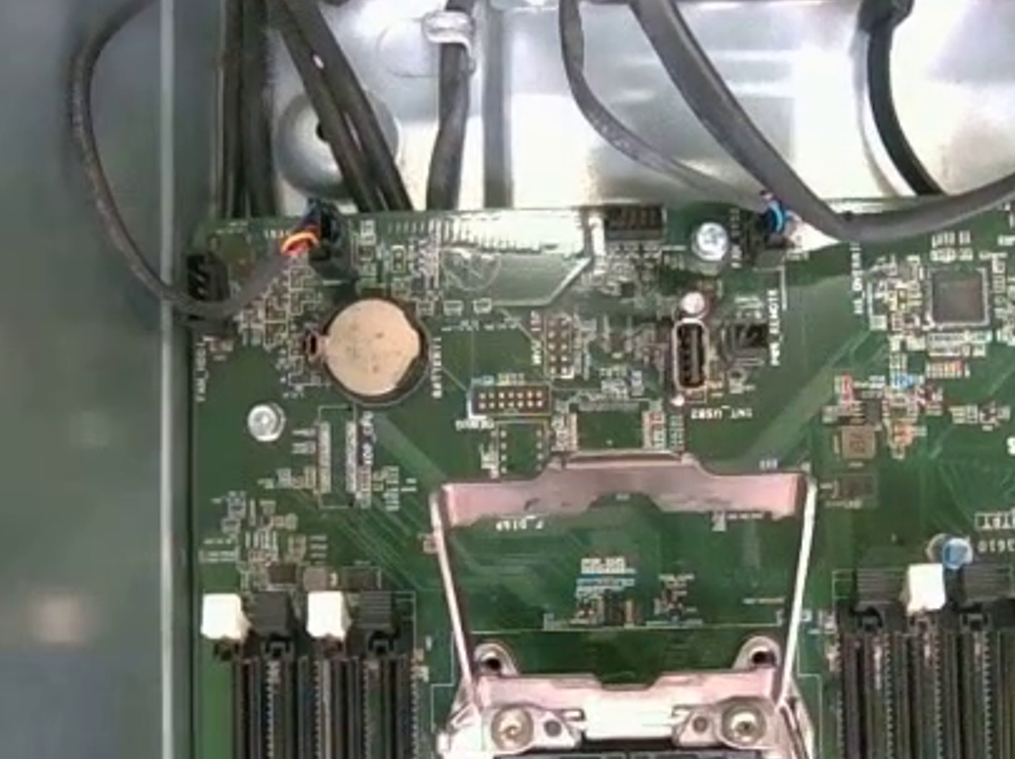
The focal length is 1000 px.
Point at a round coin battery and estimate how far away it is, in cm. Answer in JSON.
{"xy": [372, 351], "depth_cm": 20.3}
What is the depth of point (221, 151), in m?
0.225
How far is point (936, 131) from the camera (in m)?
0.223
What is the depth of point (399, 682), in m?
0.204
